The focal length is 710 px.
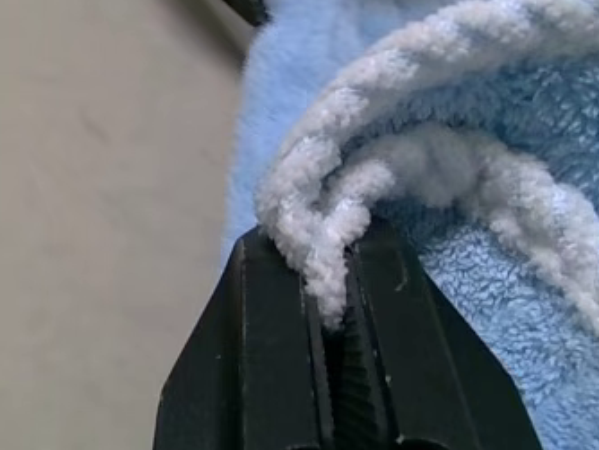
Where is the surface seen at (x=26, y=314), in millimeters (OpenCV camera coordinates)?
(-51, 17, 130)

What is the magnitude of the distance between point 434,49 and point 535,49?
0.011 metres

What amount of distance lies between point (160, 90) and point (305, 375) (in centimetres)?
11.5

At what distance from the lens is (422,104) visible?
84 millimetres

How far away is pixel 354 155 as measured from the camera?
0.084 meters

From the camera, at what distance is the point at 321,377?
6.6 cm

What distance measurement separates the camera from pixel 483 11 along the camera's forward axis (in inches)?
2.96

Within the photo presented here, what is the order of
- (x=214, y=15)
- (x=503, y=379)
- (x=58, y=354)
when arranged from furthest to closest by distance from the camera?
(x=214, y=15)
(x=58, y=354)
(x=503, y=379)

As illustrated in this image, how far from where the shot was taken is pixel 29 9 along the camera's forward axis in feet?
0.550

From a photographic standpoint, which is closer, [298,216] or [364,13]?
[298,216]

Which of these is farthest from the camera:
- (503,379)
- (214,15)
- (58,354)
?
(214,15)

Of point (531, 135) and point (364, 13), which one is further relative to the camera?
point (364, 13)

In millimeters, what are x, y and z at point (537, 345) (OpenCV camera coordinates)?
(29, 14, 89)

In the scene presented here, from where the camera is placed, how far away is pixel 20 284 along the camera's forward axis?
5.24 inches

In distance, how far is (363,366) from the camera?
6.8 centimetres

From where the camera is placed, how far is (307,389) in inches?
2.54

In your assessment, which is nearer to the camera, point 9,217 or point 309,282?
point 309,282

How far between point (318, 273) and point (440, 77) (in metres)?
0.026

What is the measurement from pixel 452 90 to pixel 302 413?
0.042 meters

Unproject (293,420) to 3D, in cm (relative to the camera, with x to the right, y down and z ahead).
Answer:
(-0.1, 1.7, 6.2)

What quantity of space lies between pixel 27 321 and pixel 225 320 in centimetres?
7.2

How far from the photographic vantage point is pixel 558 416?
8.5 centimetres

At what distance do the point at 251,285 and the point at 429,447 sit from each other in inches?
0.92
